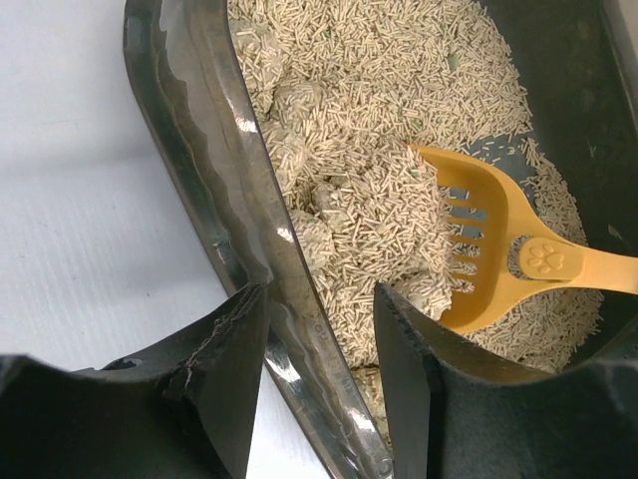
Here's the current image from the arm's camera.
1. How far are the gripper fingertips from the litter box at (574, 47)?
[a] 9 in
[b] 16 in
a
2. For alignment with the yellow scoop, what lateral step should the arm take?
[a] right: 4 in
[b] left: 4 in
a
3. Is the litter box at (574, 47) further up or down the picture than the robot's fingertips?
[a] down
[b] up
b
